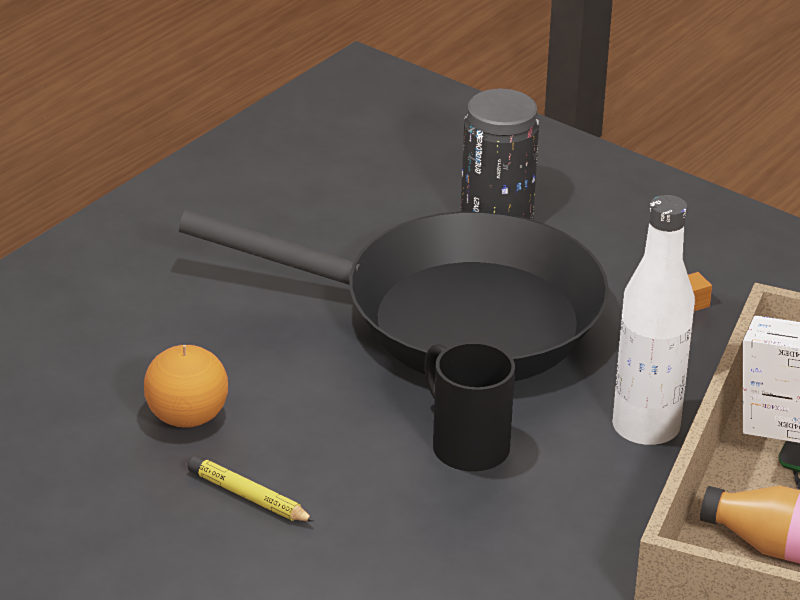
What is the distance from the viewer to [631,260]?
7.606 feet

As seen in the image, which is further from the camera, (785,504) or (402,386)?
(402,386)

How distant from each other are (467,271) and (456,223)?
0.048 m

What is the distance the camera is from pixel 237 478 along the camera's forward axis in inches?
79.32

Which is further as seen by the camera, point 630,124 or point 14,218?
point 630,124

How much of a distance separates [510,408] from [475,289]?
25.1 cm

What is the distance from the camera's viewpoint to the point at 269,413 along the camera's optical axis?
2112mm

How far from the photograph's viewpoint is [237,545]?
1969 millimetres

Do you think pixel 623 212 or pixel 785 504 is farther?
pixel 623 212

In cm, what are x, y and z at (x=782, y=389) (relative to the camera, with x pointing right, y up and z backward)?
(31.7, -7.4, -197.9)

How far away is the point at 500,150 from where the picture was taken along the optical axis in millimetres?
2273

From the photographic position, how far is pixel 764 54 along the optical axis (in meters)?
3.967

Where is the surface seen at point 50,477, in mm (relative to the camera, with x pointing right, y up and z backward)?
(-298, -151, -2035)

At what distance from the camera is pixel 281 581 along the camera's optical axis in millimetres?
1934

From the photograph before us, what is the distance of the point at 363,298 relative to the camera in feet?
7.252

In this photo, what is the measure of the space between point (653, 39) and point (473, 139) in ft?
5.837

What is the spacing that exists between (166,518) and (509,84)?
1.985 metres
